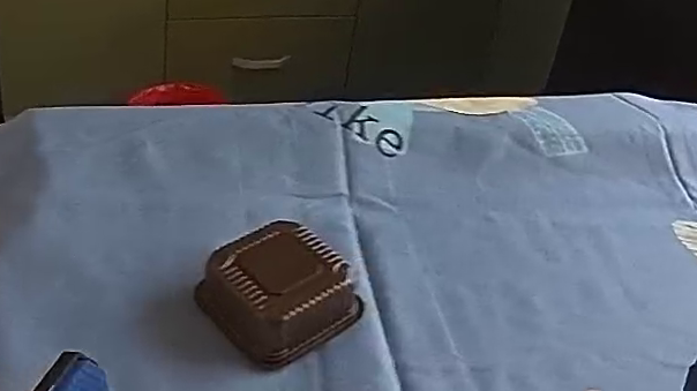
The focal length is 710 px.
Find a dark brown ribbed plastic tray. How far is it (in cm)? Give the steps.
Location: (280, 293)
Edges: (218, 331), (336, 254)
Size in pixels = √((336 − 218)² + (331 − 254)²) = 141 px
Real size ≈ 7.0 cm
Depth = focal length × real size ÷ size in pixels = 710 × 7.0 ÷ 141 = 35.2 cm
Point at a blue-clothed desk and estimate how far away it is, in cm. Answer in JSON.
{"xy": [510, 239], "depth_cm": 44.0}
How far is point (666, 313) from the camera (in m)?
0.405
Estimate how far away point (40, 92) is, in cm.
150.3
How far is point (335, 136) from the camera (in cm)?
46.5
